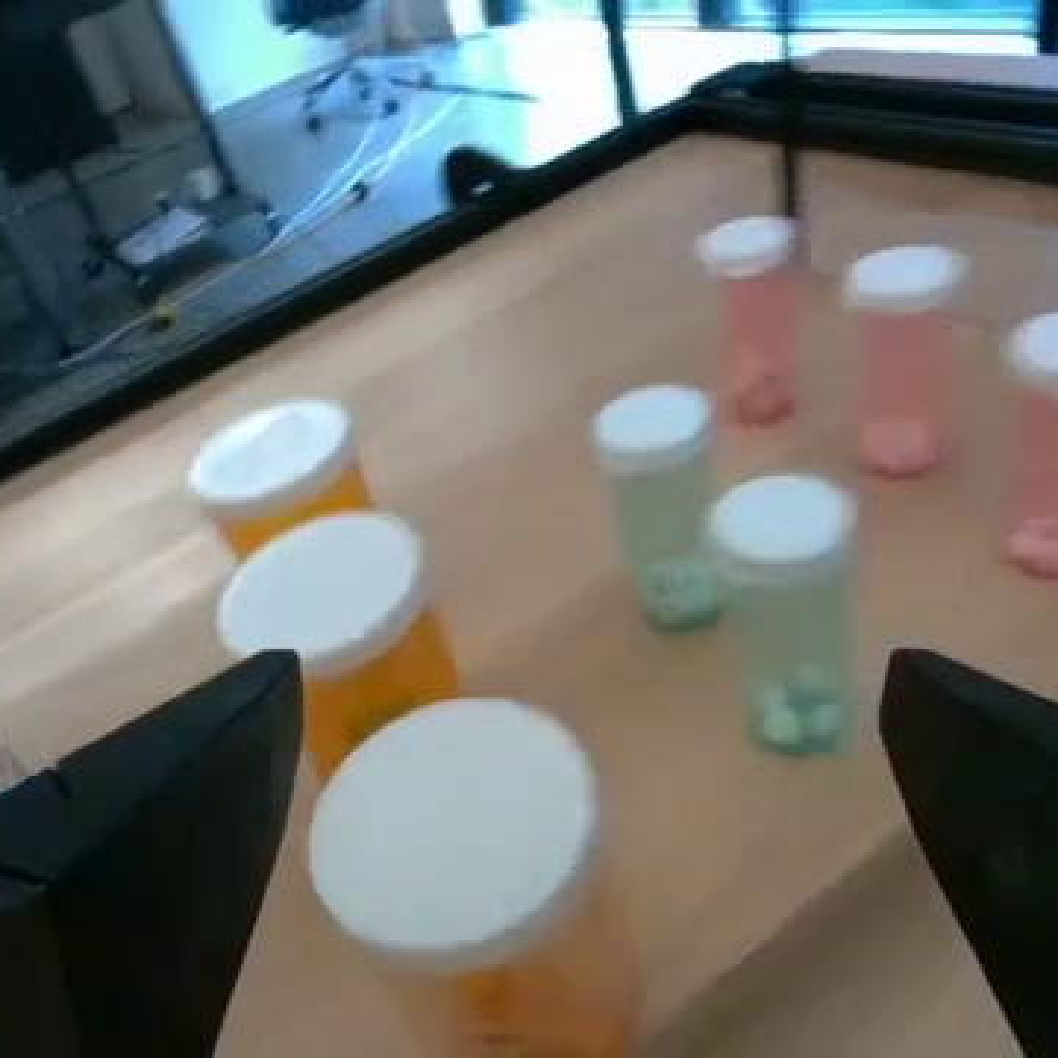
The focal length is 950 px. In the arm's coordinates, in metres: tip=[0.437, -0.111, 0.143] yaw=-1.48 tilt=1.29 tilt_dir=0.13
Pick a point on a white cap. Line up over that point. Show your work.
White cap: pixel (459, 803)
Going straight down, the gripper lands at: (607, 887)
Gap right in the image ≈ -0.021 m
Gap up in the image ≈ 0.015 m
Image right, in the arm's axes = (cos(yaw), sin(yaw)) = (cos(-1.48), sin(-1.48)) = (0.091, -0.996)
Image up, in the arm's axes = (-sin(yaw), cos(yaw)) = (0.996, 0.091)
Move = gap right × image right + gap up × image up = -0.021 × (0.091, -0.996) + 0.015 × (0.996, 0.091) = (0.013, 0.022) m
Target = tip + move = (0.437, -0.111) + (0.013, 0.022) = (0.450, -0.089) m
Length of the move = √(0.013² + 0.022²) = 0.026 m
Lined up before the move (within 0.02 m)? 0.026 ≥ 0.02, so no
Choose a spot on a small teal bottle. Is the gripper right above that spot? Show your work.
Small teal bottle: pixel (780, 515)
Going straight down, the gripper lands at: (607, 887)
Gap right in the image ≈ 0.042 m
Gap up in the image ≈ 0.075 m
Image right, in the arm's axes = (cos(yaw), sin(yaw)) = (cos(-1.48), sin(-1.48)) = (0.091, -0.996)
Image up, in the arm's axes = (-sin(yaw), cos(yaw)) = (0.996, 0.091)
Move = gap right × image right + gap up × image up = 0.042 × (0.091, -0.996) + 0.075 × (0.996, 0.091) = (0.079, -0.035) m
Target = tip + move = (0.437, -0.111) + (0.079, -0.035) = (0.516, -0.146) m
Length of the move = √(0.079² + (-0.035)²) = 0.086 m
Lined up (within 0.02 m)? 0.086 ≥ 0.02, so no
